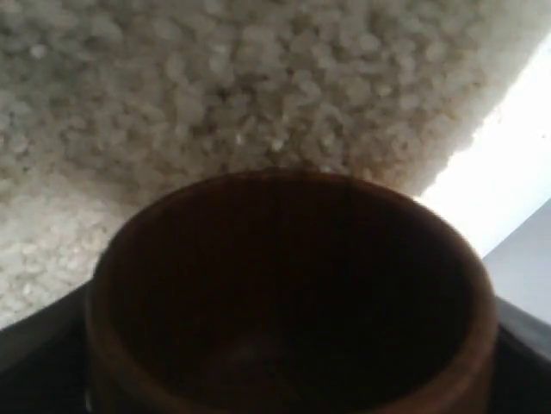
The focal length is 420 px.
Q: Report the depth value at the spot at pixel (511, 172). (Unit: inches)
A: 10.2
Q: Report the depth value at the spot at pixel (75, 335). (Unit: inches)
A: 3.2
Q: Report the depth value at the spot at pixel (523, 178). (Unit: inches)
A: 10.9
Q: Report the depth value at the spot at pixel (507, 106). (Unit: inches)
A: 7.5
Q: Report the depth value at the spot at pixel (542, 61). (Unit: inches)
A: 6.9
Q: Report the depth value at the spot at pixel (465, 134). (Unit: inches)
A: 7.6
